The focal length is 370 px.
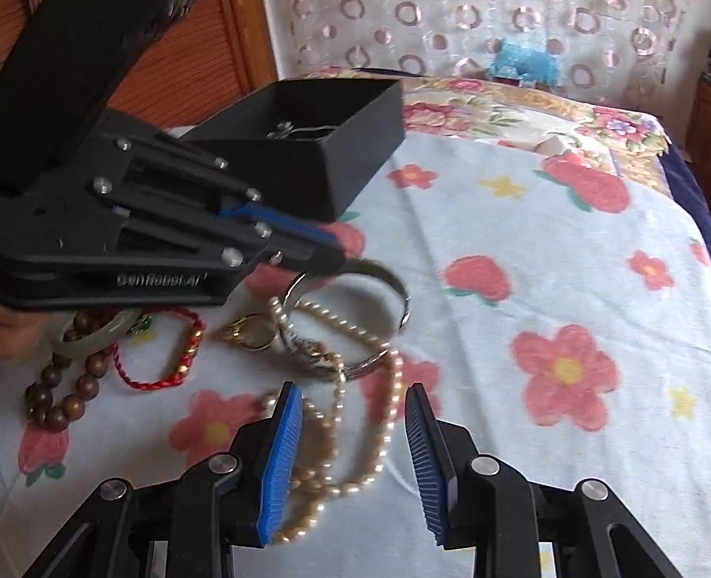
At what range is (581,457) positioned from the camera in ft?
0.38

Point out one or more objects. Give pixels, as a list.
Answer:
- pearl necklace (356, 475)

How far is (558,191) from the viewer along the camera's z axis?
0.761 feet

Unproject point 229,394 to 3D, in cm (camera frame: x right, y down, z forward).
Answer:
(-5.7, 4.7, 15.5)

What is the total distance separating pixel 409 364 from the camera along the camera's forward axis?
0.16 m

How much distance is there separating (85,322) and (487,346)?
0.749 feet

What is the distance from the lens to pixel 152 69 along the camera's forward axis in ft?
2.80

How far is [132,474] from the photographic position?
0.422ft

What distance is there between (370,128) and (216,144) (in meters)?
0.10

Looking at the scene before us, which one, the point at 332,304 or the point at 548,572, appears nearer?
the point at 548,572

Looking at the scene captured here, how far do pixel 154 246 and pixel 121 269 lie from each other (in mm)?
17

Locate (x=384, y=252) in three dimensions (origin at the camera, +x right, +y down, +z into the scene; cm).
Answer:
(1.6, -2.0, 20.6)

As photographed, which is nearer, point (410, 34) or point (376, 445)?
point (376, 445)

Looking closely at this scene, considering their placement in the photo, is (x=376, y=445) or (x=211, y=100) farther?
(x=211, y=100)

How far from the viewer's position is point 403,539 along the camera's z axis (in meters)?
0.11

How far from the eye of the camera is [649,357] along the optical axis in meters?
0.14

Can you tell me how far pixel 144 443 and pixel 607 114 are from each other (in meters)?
1.40

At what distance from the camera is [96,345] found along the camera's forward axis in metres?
0.16
